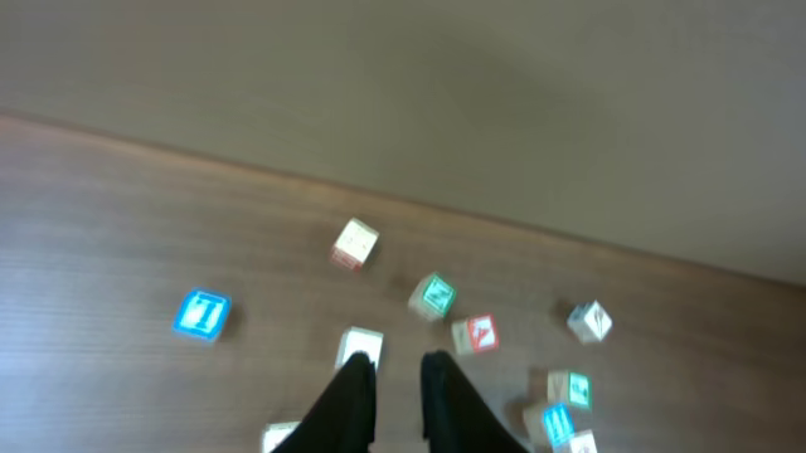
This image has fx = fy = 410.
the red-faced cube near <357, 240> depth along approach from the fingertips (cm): 26.3
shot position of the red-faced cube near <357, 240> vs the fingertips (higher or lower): higher
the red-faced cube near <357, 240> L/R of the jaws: left
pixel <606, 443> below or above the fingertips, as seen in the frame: below
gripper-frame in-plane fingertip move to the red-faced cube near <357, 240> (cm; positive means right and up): [-4.4, -10.5]
